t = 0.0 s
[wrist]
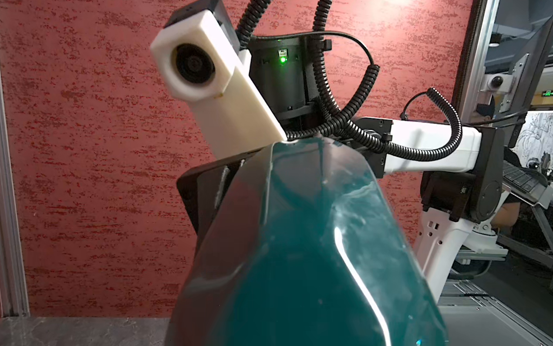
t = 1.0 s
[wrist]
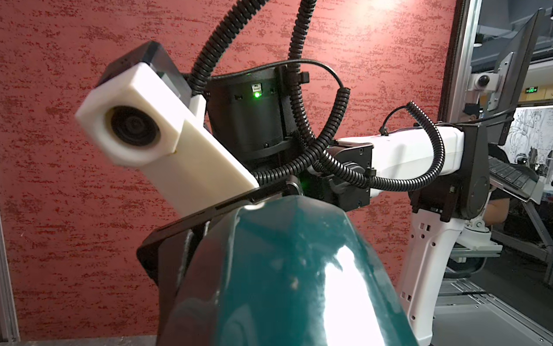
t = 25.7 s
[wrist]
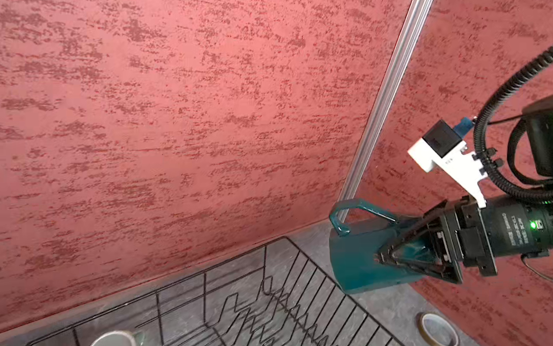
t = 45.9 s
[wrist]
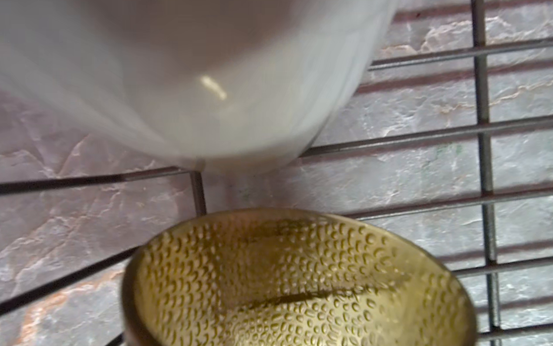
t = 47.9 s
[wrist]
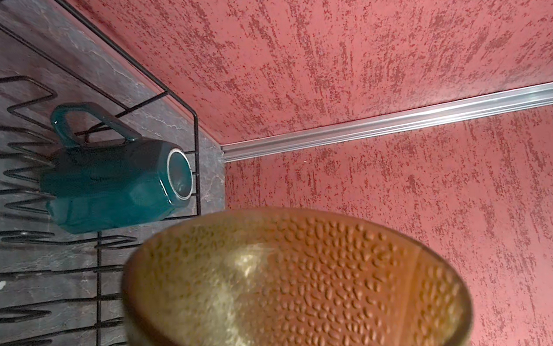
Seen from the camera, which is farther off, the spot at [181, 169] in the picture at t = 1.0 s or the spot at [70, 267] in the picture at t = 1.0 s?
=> spot at [70, 267] in the picture at t = 1.0 s
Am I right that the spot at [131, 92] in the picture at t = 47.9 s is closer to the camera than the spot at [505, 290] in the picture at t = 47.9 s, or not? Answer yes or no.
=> yes
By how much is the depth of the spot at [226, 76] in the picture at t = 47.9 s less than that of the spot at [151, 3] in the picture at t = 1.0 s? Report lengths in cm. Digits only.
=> 9
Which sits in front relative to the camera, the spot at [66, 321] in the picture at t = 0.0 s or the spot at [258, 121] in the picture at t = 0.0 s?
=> spot at [258, 121] in the picture at t = 0.0 s
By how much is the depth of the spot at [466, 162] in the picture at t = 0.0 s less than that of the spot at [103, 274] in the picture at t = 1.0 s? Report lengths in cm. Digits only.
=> 30
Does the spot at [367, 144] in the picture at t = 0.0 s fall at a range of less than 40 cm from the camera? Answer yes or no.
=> yes
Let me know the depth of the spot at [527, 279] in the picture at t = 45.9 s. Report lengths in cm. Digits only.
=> 13
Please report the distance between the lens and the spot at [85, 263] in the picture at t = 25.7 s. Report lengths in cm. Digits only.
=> 51
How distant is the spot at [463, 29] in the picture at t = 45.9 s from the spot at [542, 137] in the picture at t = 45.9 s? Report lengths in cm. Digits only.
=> 6
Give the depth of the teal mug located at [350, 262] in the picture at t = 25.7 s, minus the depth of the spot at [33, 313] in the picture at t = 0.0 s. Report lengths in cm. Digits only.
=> -36
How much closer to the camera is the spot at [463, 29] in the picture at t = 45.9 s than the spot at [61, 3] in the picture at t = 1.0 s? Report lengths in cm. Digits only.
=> 47
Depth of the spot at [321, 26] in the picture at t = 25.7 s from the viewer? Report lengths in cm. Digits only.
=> 59
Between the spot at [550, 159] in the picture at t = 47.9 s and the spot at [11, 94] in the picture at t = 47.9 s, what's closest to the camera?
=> spot at [11, 94] in the picture at t = 47.9 s
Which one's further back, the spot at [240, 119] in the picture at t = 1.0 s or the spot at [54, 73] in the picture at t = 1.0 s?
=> spot at [54, 73] in the picture at t = 1.0 s
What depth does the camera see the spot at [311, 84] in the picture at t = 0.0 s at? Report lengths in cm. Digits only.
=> 26
